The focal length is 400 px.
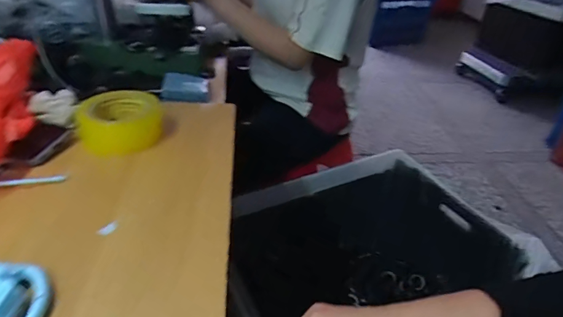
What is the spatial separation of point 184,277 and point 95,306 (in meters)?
0.080

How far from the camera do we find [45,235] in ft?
1.392

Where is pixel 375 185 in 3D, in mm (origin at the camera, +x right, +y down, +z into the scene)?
(294, 83, 1239)

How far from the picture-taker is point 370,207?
4.094 ft

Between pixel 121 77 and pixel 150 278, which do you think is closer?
pixel 150 278

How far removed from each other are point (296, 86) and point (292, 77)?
2.8 cm

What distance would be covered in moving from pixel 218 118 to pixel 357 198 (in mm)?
702

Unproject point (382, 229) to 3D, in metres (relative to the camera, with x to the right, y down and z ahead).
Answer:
(0.319, 0.224, 1.252)

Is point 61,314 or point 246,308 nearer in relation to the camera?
point 61,314

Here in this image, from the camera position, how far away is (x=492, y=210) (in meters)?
2.048

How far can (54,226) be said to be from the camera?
43.5cm

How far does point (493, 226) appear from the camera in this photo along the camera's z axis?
1075mm

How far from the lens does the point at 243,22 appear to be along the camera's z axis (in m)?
0.898

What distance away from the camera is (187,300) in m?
0.368

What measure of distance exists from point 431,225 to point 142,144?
36.75 inches

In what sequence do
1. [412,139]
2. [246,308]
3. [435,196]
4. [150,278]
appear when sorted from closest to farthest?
[150,278]
[246,308]
[435,196]
[412,139]

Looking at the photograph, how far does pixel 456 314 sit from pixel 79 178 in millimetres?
456

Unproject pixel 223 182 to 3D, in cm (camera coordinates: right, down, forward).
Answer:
(-7.2, 3.0, 49.5)

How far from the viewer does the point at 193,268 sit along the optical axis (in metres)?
0.396

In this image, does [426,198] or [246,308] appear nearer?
[246,308]

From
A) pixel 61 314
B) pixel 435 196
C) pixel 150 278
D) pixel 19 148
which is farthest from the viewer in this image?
pixel 435 196

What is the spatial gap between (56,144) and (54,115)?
2.56 inches

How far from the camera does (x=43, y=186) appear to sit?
49.0cm
